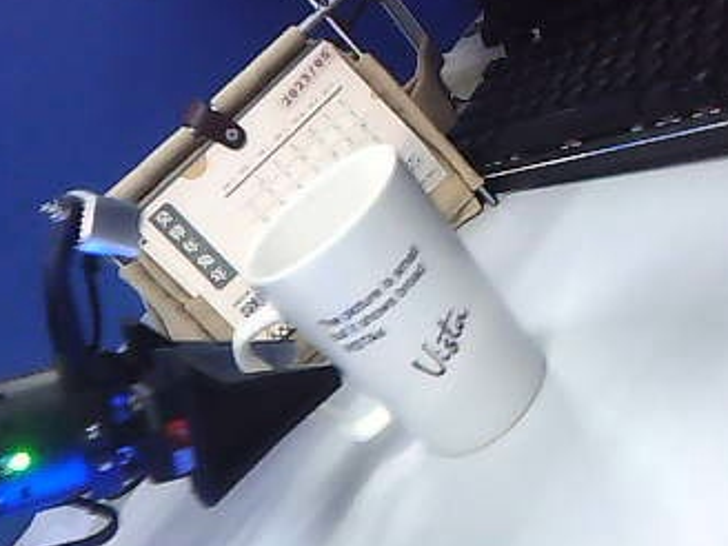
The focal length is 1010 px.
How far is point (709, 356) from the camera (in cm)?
39.2
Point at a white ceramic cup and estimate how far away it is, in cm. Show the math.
Pixel: (407, 327)
Endpoints: (282, 212), (465, 452)
Apparent size = sqrt((465 - 282)^2 + (452 - 212)^2) = 302 px
Real size ≈ 13.3 cm
Depth = focal length * real size / apparent size = 1010 * 13.3 / 302 = 44.5 cm
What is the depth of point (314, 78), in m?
0.610
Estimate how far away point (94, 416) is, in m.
0.406
